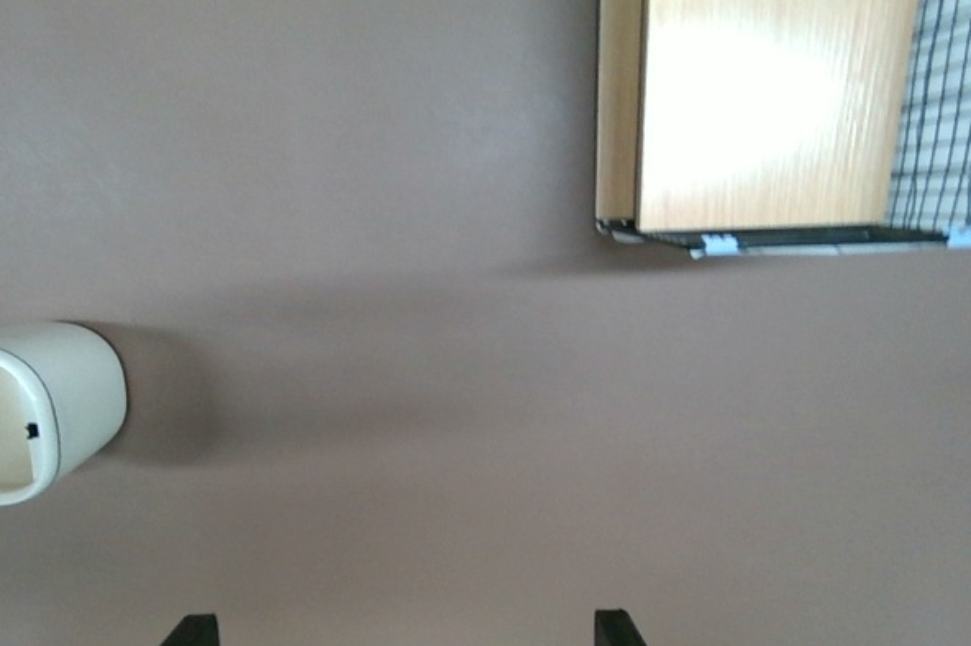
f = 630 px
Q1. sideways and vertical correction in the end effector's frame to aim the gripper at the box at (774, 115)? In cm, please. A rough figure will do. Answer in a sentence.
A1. It's 21 centimeters right and 19 centimeters up in the gripper's frame.

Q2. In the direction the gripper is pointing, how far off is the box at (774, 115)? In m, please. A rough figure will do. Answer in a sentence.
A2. Depth-wise, along the approach, the box at (774, 115) lies in front of the fingers by 0.26 meters.

